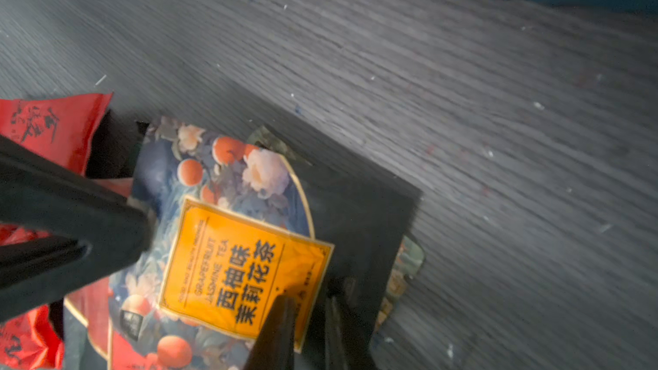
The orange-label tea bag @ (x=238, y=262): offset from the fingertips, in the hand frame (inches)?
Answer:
1.0 inches to the left / 0.7 inches up / 0.0 inches forward
